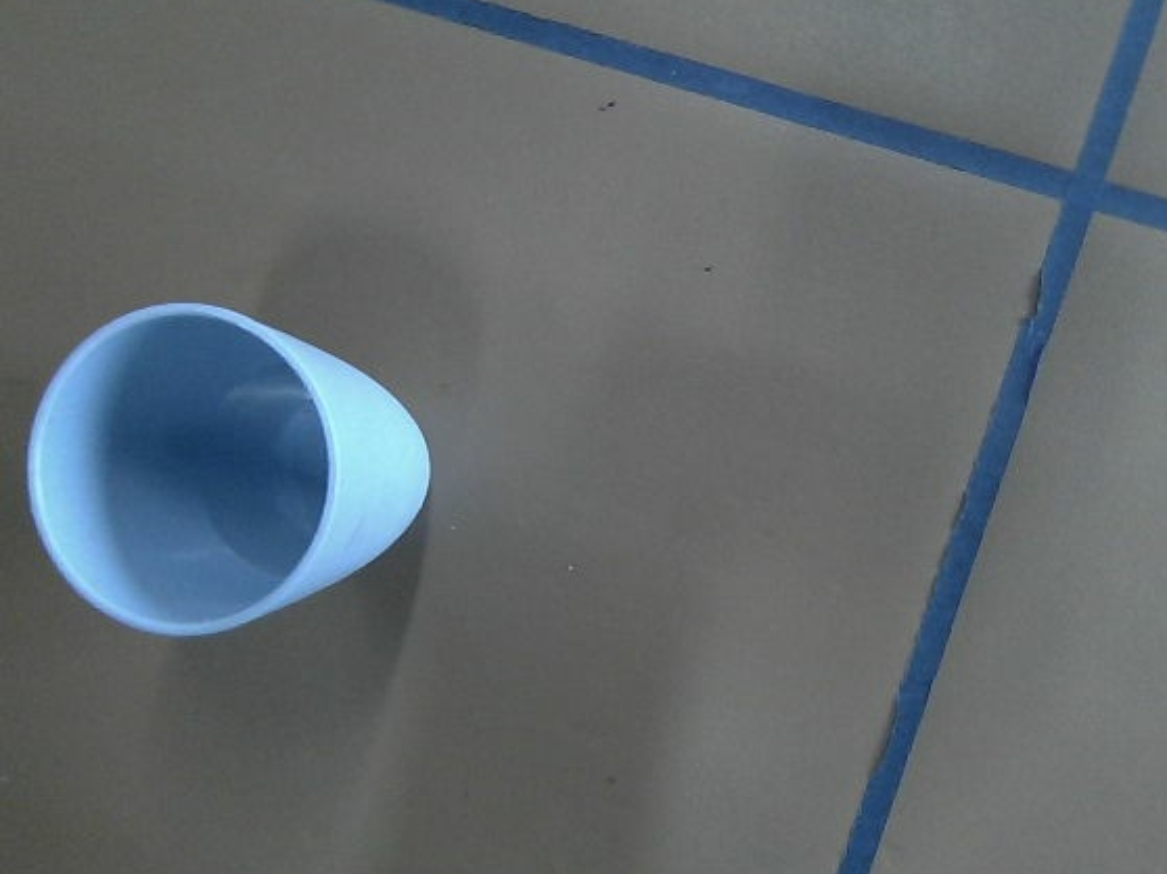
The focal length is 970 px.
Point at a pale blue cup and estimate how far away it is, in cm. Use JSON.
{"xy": [220, 469], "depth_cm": 30.9}
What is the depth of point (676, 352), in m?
0.324
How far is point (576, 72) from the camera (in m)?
0.325
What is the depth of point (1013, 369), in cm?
31.5
